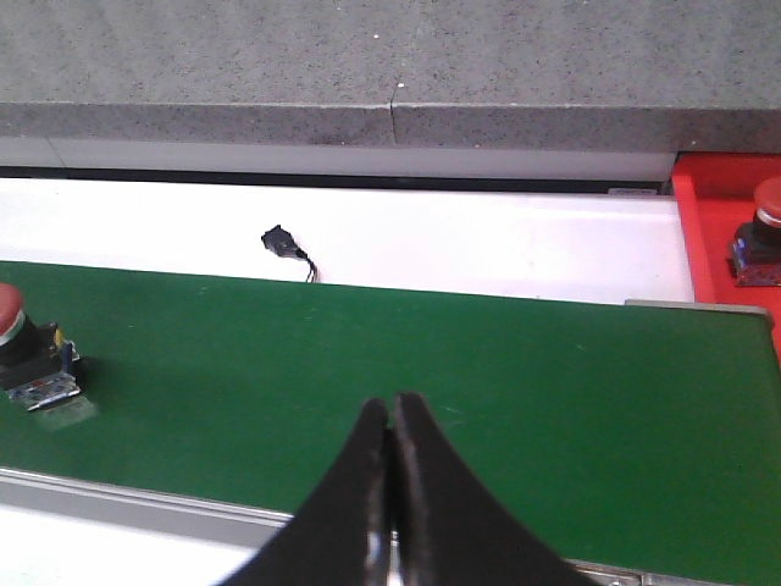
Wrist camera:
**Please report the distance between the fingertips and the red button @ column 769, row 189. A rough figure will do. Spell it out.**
Thirty-seven centimetres

